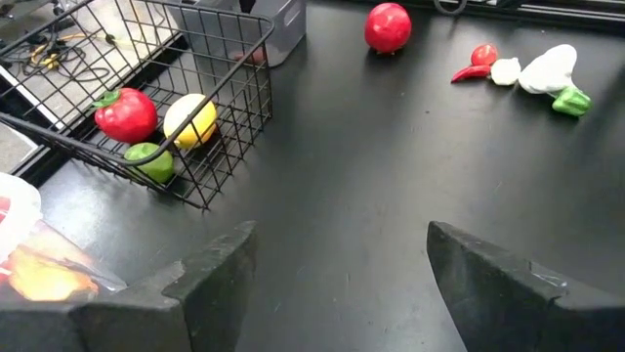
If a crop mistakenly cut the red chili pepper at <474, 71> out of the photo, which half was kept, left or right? left
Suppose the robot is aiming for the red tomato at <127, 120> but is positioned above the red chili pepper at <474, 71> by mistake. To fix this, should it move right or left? left
